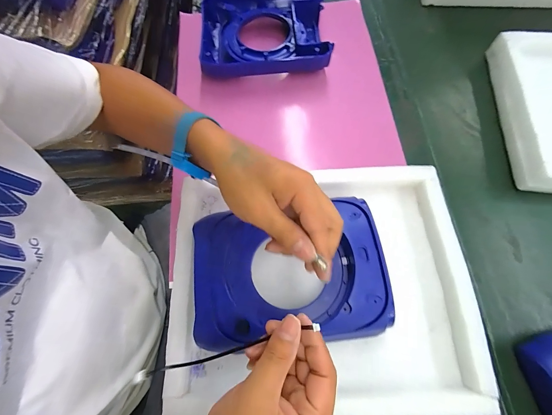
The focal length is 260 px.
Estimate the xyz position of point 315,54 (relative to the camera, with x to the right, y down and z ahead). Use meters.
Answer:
(0.064, -0.250, 0.430)

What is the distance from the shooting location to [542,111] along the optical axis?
0.542 meters

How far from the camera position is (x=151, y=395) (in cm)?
43.1

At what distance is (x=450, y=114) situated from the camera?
18.70 inches

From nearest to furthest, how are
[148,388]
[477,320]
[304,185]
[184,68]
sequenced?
[304,185]
[477,320]
[148,388]
[184,68]

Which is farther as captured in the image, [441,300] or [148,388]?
[148,388]

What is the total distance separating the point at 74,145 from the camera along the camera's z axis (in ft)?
1.979

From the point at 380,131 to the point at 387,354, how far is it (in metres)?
0.345

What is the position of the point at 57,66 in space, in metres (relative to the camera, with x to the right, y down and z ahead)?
(-0.230, -0.149, 0.278)

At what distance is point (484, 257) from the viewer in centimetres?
38.8

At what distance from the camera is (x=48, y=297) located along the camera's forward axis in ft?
1.022

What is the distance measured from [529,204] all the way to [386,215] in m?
0.233

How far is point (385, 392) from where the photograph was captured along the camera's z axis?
0.962 feet

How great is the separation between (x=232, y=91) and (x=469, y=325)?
0.494m

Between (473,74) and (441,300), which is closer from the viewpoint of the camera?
(441,300)

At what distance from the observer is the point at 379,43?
1.701 ft

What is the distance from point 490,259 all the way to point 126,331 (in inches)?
20.53

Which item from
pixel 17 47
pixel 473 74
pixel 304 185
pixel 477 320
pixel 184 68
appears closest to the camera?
pixel 304 185

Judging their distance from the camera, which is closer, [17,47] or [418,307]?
[17,47]

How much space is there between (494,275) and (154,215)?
0.583 metres

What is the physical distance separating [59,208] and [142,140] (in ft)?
0.408

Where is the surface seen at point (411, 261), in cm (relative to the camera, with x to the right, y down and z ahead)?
(18.5, 7.3, 35.9)

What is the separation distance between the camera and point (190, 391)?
30.2 centimetres
